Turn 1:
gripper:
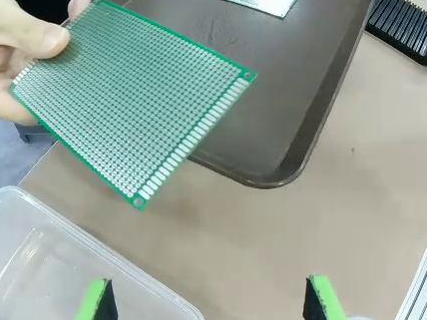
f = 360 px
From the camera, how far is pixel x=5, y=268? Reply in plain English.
Looks like 18.0in.
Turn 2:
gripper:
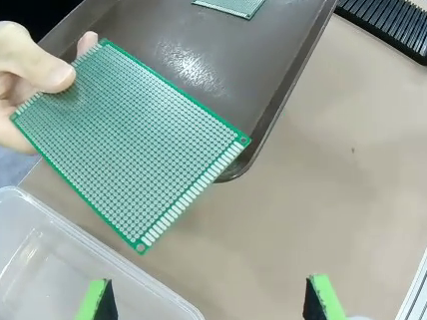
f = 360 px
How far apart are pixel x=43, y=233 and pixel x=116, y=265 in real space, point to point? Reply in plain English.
7.0in or so.
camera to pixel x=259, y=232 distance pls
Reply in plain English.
Maybe 19.5in.
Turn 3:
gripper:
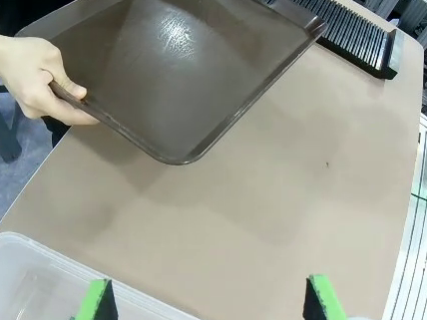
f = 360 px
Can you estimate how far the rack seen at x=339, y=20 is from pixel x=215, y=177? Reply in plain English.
I get 21.0in.
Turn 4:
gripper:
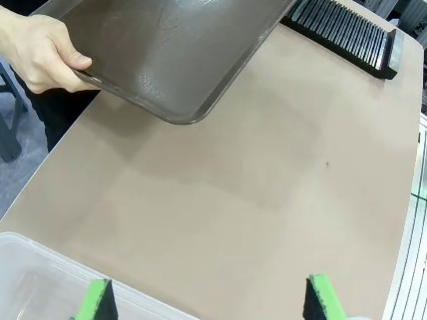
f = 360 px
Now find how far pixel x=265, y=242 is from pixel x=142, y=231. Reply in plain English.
Around 7.2in, point to point.
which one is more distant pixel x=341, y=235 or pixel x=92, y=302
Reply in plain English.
Looks like pixel x=341, y=235.
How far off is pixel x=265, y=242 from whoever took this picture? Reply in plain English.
20.7in, roughly.
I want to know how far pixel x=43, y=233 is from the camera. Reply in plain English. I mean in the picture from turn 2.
I'd estimate 19.1in.
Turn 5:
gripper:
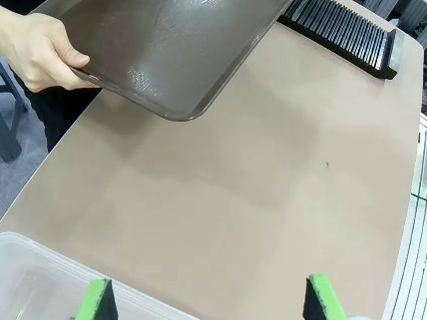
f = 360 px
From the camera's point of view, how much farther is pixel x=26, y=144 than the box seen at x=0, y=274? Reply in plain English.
41.1in farther.
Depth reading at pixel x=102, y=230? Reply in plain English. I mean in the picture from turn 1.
Roughly 19.4in from the viewpoint.
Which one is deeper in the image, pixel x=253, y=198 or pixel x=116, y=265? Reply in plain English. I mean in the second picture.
The farther one is pixel x=253, y=198.
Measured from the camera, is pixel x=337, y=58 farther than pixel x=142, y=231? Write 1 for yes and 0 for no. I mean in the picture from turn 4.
1
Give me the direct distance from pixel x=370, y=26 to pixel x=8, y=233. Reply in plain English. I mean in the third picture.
I get 35.2in.
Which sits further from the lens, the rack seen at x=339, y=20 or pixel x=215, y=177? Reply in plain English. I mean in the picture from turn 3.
The rack seen at x=339, y=20, by depth.
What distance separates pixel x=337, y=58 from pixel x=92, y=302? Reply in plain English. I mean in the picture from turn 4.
Roughly 30.4in.
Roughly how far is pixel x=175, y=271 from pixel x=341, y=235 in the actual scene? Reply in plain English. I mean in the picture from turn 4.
It comes to 10.9in.
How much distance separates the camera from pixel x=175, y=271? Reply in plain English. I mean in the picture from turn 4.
I'd estimate 18.9in.
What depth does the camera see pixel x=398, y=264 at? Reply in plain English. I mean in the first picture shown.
It's about 18.7in away.
